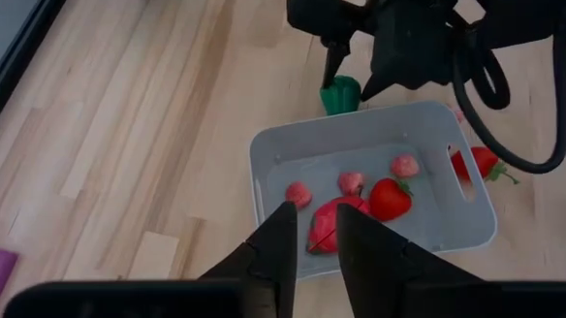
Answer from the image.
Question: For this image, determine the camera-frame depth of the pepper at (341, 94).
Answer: 35.0 cm, roughly.

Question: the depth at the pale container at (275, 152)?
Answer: It's about 34.1 cm away.

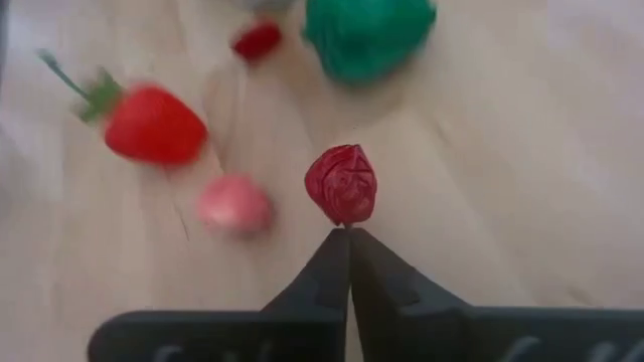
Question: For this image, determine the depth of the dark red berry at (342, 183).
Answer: 9.6 cm, roughly.

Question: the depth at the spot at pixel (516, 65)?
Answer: It's about 14.3 cm away.

